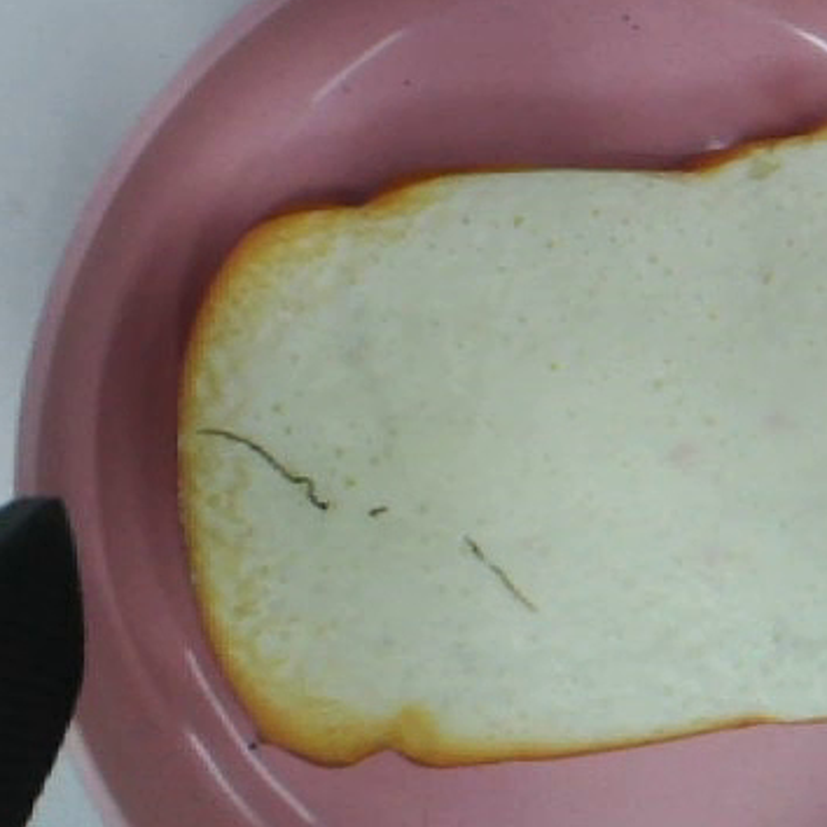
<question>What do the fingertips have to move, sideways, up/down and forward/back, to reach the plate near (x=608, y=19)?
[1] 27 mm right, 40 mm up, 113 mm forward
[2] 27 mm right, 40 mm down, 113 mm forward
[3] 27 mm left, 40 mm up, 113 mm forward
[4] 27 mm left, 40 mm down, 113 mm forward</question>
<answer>1</answer>
